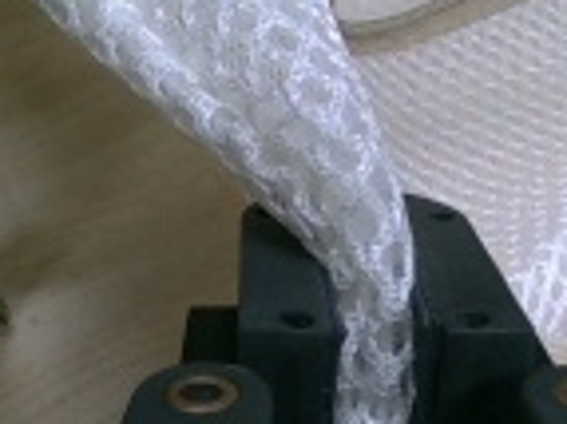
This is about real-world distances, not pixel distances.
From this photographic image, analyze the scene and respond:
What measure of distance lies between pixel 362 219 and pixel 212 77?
2.3 centimetres

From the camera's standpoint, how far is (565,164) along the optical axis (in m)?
0.154

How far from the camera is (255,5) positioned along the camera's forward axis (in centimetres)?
9.8

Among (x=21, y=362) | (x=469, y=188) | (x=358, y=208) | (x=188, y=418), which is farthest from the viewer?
(x=469, y=188)

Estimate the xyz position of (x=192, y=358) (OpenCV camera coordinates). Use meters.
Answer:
(-0.010, 0.015, 0.090)

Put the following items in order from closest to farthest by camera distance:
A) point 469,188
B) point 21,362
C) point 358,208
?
1. point 358,208
2. point 21,362
3. point 469,188

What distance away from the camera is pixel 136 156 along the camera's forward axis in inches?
5.72

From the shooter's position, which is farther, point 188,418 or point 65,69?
point 65,69

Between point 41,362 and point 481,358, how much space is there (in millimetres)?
71

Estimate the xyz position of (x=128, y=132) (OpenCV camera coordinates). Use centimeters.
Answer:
(-2.6, -1.3, 14.7)

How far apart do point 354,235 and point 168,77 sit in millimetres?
27

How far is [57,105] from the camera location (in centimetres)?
14.7

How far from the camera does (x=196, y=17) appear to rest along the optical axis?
98 millimetres

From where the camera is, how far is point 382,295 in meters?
0.091

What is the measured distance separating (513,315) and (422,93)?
0.078m

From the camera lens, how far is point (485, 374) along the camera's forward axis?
8.0 centimetres

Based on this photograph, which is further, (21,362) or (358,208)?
(21,362)

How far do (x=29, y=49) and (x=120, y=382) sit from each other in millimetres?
63

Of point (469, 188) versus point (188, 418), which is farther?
point (469, 188)

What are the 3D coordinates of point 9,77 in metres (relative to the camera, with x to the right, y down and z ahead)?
(-0.046, -0.023, 0.148)

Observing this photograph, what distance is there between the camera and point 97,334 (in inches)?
5.06

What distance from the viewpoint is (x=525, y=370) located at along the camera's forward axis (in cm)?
8.0
